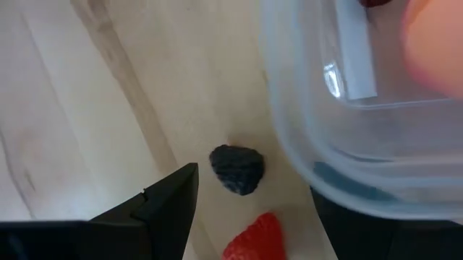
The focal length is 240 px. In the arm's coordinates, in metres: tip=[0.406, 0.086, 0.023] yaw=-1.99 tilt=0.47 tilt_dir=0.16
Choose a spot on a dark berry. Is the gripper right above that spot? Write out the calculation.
Dark berry: at (237, 168)
Going straight down, the gripper lands at: (256, 172)
Error right in the picture ≈ -0.008 m
Error up in the picture ≈ 0.002 m
Picture right, in the arm's axes = (cos(yaw), sin(yaw)) = (cos(-1.99), sin(-1.99)) = (-0.407, -0.913)
Picture up, in the arm's axes = (-sin(yaw), cos(yaw)) = (0.913, -0.407)
Move = error right * picture right + error up * picture up = -0.008 * (-0.407, -0.913) + 0.002 * (0.913, -0.407) = (0.005, 0.006) m
Target = tip + move = (0.406, 0.086) + (0.005, 0.006) = (0.411, 0.092) m
Length of the move = sqrt(0.005^2 + 0.006^2) = 0.008 m
Lined up (within 0.02 m)? 0.008 < 0.02, so yes
